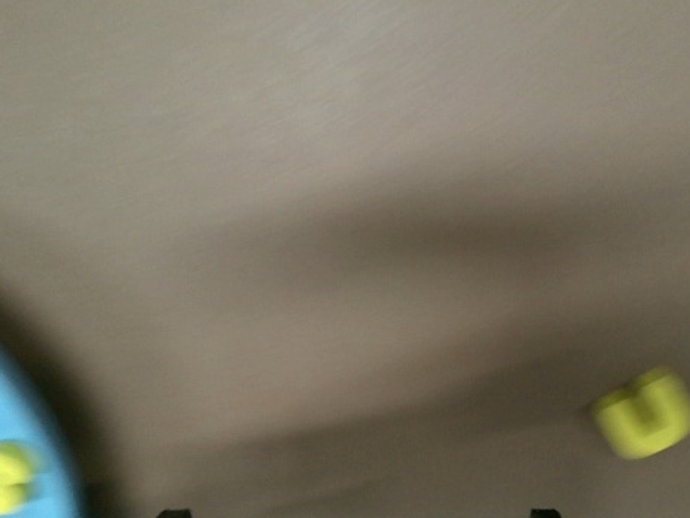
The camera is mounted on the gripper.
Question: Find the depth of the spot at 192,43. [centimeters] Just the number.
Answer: 17.8

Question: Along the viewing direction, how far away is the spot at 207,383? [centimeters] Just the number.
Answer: 19.7

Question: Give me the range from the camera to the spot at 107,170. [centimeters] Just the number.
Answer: 18.7

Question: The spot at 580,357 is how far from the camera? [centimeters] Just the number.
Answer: 18.2

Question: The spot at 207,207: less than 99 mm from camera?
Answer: No.

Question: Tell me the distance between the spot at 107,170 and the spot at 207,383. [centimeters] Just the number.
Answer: 7.5

